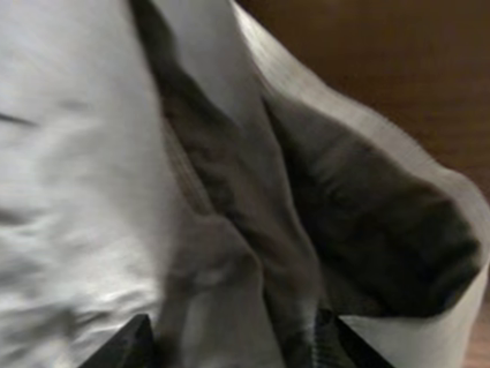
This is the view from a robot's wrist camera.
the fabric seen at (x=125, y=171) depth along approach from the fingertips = 1.1 inches
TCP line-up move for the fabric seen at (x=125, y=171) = 1.2 inches to the left, 1.4 inches up
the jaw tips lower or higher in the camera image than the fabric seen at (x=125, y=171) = lower
